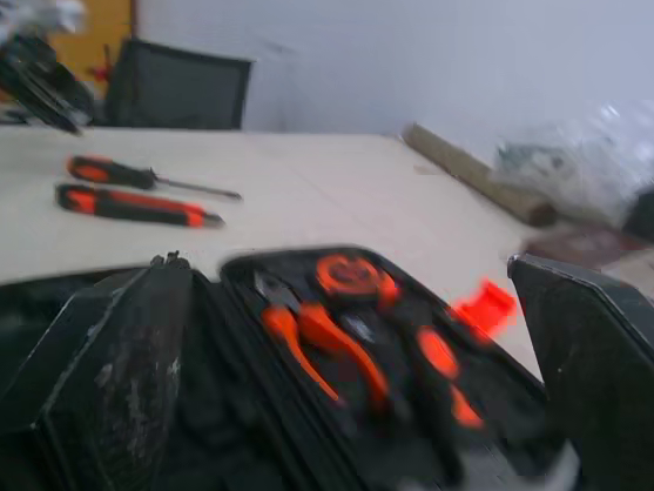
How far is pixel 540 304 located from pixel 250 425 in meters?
0.175

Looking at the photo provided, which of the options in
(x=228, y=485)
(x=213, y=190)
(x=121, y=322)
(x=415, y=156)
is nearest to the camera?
(x=121, y=322)

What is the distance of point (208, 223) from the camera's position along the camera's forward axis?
457 mm

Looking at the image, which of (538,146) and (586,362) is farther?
(538,146)

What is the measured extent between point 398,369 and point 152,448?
0.222 meters

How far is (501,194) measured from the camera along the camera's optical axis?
66.9 centimetres

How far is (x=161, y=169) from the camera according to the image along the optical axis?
1.864 feet

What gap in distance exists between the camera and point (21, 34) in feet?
1.410

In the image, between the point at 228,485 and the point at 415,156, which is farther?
the point at 415,156

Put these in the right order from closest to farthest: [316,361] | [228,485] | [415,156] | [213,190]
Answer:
[228,485] < [316,361] < [213,190] < [415,156]

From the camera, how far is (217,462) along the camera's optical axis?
20.9cm

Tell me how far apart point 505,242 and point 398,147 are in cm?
37.1

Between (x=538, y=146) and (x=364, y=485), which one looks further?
(x=538, y=146)

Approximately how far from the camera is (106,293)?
70mm

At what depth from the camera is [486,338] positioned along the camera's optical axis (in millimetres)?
311

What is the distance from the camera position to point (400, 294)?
0.350 metres

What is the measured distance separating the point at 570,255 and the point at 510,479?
30.7 cm

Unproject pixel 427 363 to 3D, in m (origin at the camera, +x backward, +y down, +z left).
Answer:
(-0.273, 0.069, -0.059)

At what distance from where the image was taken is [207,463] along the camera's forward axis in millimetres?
208

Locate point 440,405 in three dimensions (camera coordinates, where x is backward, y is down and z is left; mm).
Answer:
(-247, 84, -60)

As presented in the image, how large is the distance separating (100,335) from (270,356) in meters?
0.210

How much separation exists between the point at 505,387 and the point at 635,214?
13.10 inches

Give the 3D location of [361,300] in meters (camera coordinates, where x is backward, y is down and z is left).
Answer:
(-0.332, 0.038, -0.024)
